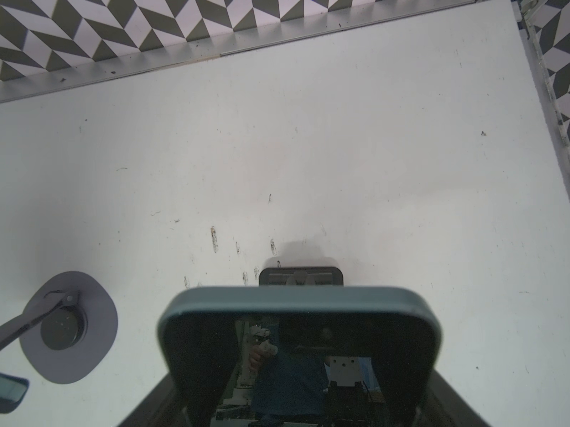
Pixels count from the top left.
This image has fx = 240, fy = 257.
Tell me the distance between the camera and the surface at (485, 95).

approximately 219 millimeters

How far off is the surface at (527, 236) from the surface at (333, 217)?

approximately 167 millimeters

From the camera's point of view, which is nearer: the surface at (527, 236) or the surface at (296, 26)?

the surface at (527, 236)

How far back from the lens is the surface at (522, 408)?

approximately 175 millimeters

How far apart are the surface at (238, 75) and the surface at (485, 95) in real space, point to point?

approximately 232 millimeters

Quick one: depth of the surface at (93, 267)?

approximately 215 millimeters

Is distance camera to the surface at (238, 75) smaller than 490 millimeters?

yep

